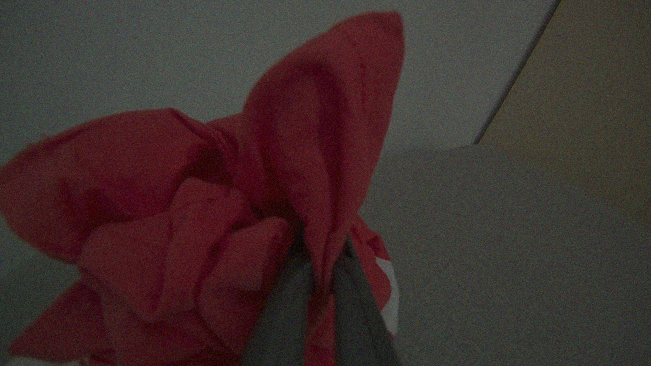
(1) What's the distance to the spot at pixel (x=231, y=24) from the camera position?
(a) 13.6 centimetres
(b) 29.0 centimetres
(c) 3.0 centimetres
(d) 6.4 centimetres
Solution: b
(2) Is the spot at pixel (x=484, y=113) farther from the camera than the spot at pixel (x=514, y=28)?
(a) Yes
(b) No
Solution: a
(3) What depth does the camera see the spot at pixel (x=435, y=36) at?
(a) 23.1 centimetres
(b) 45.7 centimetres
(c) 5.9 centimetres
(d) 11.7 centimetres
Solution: b
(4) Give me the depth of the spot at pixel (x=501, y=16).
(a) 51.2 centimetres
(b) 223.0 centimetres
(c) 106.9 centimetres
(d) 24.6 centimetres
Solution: a
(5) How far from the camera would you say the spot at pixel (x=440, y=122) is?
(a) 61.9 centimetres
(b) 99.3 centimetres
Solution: a
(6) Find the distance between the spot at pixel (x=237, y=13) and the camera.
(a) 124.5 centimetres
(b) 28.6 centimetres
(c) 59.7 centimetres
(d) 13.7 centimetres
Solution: b
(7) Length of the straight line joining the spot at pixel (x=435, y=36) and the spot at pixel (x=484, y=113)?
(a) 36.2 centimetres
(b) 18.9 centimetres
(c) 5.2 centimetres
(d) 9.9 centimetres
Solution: a
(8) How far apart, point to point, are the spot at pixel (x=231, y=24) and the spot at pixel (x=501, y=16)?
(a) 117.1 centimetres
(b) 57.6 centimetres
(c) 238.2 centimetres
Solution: b
